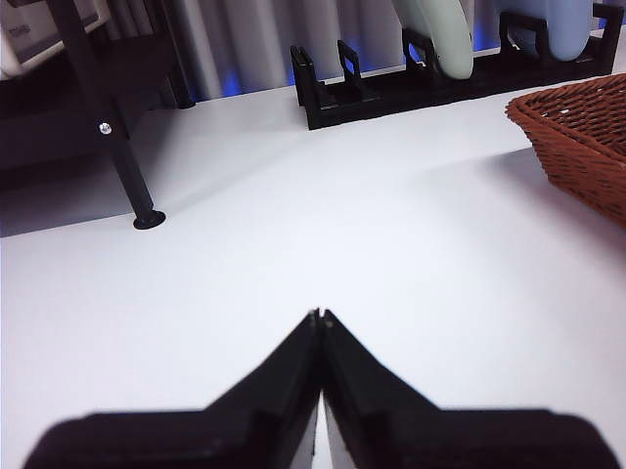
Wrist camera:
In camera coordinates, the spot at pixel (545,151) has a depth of thirty-five centimetres.
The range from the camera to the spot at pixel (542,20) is fifty-five centimetres.
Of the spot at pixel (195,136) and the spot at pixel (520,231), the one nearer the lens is the spot at pixel (520,231).
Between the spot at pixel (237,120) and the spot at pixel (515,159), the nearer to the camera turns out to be the spot at pixel (515,159).
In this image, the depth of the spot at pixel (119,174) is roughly thirty-eight centimetres.
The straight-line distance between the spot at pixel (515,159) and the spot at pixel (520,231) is twelve centimetres.
